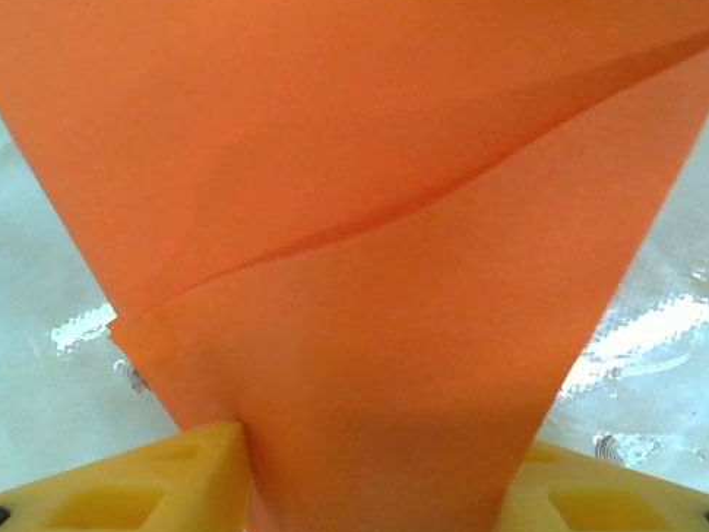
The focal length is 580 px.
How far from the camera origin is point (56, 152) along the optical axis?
9.2cm

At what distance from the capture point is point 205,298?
88 mm

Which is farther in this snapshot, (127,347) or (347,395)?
(127,347)

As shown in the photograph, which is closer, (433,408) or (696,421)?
(433,408)

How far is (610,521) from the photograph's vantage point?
2.88 inches

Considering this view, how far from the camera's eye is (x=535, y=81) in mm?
82

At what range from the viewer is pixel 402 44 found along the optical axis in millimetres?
83

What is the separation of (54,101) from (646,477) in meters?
0.101

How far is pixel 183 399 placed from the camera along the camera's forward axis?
9.4 cm

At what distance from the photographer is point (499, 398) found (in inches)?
2.90

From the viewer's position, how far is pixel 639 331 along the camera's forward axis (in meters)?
0.096

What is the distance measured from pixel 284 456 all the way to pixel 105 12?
0.073m

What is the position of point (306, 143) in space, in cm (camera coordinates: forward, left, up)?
(8.7, 0.7, 1.9)

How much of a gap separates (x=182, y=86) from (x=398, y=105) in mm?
34

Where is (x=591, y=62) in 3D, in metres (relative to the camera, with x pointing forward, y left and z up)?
(0.080, -0.034, 0.029)

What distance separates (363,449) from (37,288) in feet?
0.206

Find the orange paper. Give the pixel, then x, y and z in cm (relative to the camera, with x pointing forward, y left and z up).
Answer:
(374, 179), at (8.6, -0.3, 1.3)
